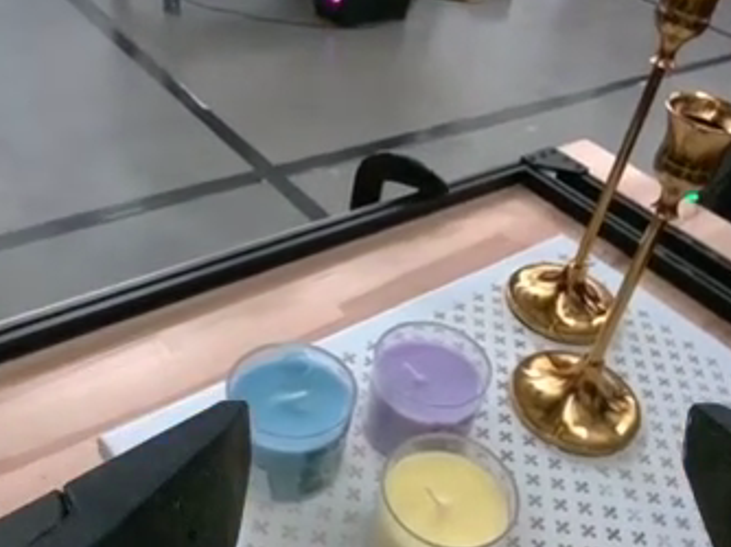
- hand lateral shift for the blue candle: left by 5.5 cm
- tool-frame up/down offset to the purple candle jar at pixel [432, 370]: down by 7.0 cm
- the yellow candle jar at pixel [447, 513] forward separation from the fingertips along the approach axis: 11.5 cm
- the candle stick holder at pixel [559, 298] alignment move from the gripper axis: right by 7.9 cm and down by 7.3 cm
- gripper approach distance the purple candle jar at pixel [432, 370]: 18.4 cm
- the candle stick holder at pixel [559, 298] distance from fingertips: 31.0 cm
